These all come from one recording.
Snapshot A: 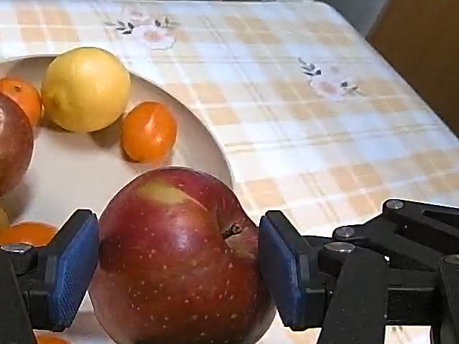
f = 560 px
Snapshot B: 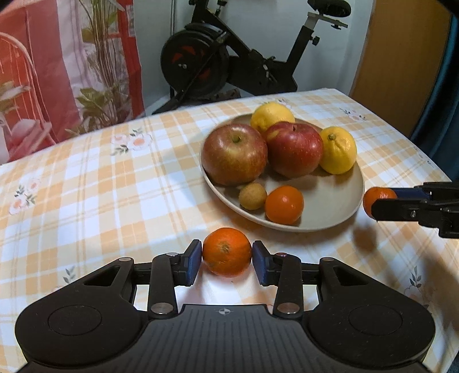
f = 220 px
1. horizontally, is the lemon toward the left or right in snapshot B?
right
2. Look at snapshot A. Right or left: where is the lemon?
left
